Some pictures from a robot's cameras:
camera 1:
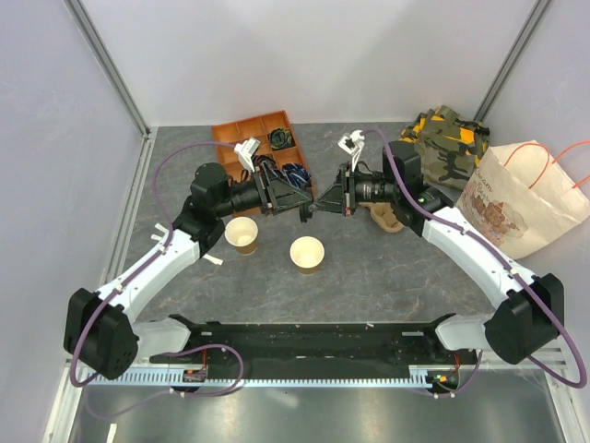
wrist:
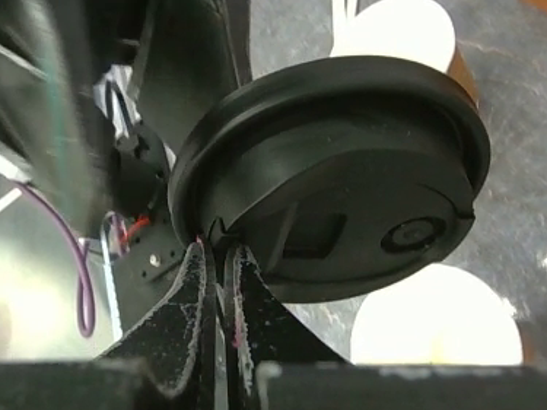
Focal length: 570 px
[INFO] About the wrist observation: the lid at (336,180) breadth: 8.4 centimeters.
